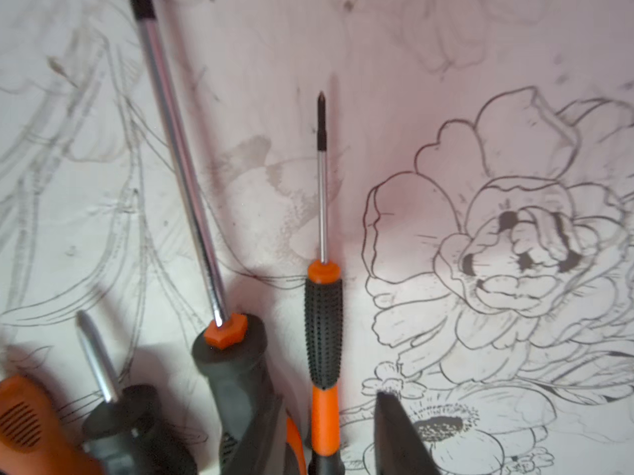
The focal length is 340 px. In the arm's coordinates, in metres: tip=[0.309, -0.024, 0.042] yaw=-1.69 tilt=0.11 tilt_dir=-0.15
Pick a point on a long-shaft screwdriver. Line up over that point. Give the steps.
Long-shaft screwdriver: at (322, 283)
Spot straight below the gripper: (331, 354)
Error right in the picture ≈ -0.003 m
Error up in the picture ≈ 0.026 m
Picture right, in the arm's axes = (cos(yaw), sin(yaw)) = (cos(-1.69), sin(-1.69)) = (-0.119, -0.993)
Picture up, in the arm's axes = (-sin(yaw), cos(yaw)) = (0.993, -0.119)
Move = error right · picture right + error up · picture up = -0.003 · (-0.119, -0.993) + 0.026 · (0.993, -0.119) = (0.026, 0.000) m
Target = tip + move = (0.309, -0.024) + (0.026, 0.000) = (0.335, -0.024) m
Distance to move = √(0.026² + 0.000²) = 0.026 m
Lined up already (within 0.02 m)? 0.026 ≥ 0.02, so no
